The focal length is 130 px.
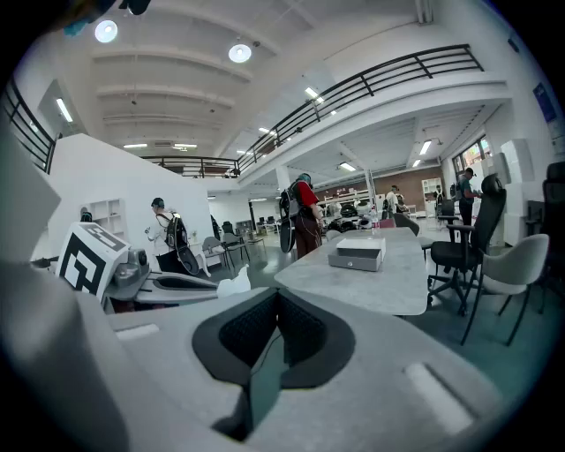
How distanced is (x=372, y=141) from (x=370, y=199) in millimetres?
2030

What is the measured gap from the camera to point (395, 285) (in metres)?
0.356

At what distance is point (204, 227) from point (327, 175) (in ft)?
15.555

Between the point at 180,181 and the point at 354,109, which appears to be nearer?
the point at 354,109

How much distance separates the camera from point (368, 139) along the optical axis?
107.69 inches

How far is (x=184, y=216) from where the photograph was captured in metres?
2.502

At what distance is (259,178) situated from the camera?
4501mm

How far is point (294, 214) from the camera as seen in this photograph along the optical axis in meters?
1.705

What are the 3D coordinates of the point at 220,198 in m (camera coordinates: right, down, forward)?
(-2.591, -1.046, 5.351)

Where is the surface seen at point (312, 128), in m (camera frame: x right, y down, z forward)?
(0.701, -2.073, 2.532)

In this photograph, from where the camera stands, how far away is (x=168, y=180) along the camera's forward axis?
2.193 meters

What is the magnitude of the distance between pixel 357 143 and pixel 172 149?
6.703 metres

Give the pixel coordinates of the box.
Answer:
[357,255]

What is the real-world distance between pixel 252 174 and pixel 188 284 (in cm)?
483.4

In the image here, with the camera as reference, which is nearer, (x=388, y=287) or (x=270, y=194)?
(x=388, y=287)

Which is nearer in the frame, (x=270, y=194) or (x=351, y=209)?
(x=351, y=209)

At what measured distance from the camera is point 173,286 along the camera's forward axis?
139mm

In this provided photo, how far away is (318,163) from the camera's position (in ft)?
13.902
